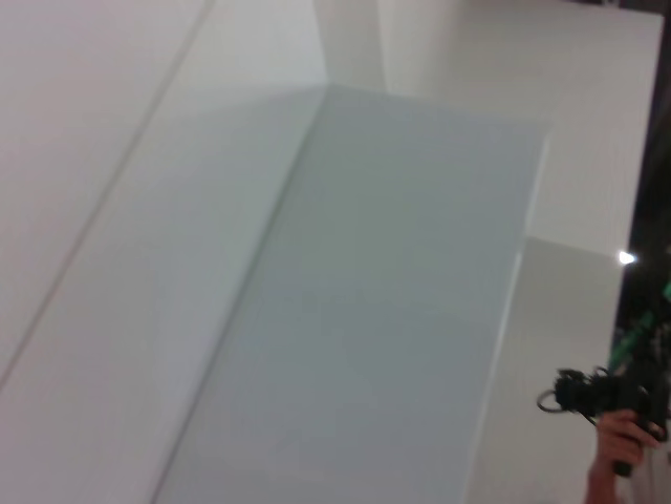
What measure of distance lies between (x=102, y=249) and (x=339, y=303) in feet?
1.32

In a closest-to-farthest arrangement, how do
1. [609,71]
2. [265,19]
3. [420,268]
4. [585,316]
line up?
[265,19] < [420,268] < [585,316] < [609,71]

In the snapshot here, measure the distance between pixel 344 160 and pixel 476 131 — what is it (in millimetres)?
222

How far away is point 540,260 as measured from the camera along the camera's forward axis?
2259 mm

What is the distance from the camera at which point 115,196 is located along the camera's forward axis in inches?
24.28

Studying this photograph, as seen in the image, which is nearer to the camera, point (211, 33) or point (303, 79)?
point (211, 33)

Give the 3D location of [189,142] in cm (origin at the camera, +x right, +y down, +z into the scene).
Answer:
(-15.6, -12.7, 71.9)

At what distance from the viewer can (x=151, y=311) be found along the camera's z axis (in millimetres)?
729

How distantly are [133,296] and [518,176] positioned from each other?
623 mm

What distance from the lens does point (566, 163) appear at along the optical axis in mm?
2413

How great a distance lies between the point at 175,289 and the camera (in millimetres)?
767

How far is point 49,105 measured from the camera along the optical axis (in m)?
0.51

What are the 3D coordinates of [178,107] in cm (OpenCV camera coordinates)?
(-15.9, -15.7, 68.2)

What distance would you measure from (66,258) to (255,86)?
1.240ft

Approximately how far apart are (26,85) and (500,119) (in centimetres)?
77.9

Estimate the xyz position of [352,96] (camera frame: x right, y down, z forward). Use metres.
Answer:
(0.042, -0.274, 1.102)

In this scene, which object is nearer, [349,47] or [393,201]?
[393,201]

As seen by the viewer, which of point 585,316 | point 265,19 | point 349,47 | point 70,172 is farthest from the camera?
point 585,316

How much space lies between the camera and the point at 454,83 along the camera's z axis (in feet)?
8.51

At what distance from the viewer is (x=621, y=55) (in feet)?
8.54

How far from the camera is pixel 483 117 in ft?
3.49

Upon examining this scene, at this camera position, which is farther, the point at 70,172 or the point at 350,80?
the point at 350,80

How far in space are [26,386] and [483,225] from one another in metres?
0.67
